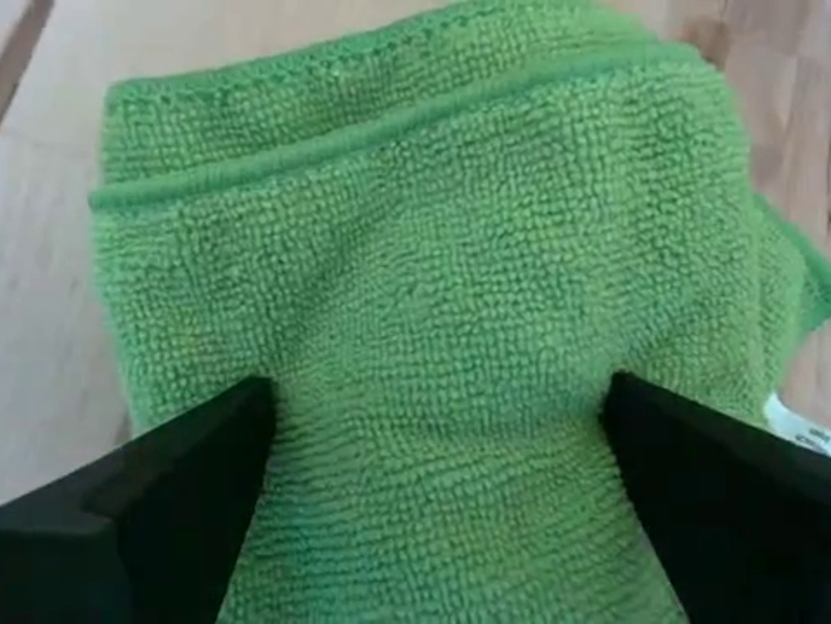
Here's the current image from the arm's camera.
Which horizontal and vertical shift centers the end effector on the cloth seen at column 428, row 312, in inches? Answer in a sentence.
The planar move that aligns the end effector with the cloth is 0.2 in left and 0.9 in up.
Please report the distance between the lens and the cloth. Measure in inches. Answer in a sentence.
The cloth appears at a camera distance of 3.8 in.
